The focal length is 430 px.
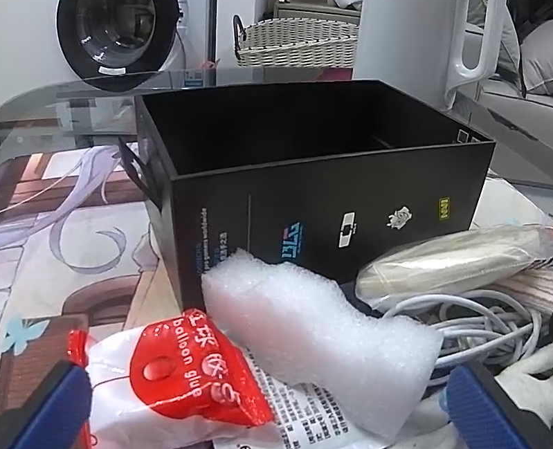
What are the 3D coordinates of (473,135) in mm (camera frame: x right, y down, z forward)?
(115, -53, 226)

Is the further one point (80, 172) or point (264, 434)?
point (80, 172)

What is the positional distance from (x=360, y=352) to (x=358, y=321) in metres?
0.013

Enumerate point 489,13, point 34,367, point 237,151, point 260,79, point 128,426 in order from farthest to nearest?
point 260,79
point 489,13
point 237,151
point 34,367
point 128,426

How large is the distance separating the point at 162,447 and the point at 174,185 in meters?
0.093

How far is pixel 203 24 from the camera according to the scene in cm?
129.6

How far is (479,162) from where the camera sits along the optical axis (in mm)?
220

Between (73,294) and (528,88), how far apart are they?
1.441 metres

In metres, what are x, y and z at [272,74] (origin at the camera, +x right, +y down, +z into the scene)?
(-0.006, -0.223, 0.605)

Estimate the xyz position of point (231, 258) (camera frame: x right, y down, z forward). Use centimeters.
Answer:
(-1.8, 1.4, 17.1)

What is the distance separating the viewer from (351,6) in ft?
4.684

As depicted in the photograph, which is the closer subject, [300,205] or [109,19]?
[300,205]

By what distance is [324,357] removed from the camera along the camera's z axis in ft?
0.431

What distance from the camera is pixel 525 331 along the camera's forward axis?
15.4cm

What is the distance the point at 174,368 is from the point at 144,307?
0.065 m

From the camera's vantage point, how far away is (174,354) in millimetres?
144

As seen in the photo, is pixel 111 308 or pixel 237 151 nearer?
pixel 111 308

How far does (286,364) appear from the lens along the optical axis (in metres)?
0.143

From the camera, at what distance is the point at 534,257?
15.4cm

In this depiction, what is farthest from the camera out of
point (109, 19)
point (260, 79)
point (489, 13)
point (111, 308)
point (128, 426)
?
point (109, 19)

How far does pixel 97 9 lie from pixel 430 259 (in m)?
1.535

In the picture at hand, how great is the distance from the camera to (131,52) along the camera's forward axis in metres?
1.310

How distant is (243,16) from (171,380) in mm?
1383
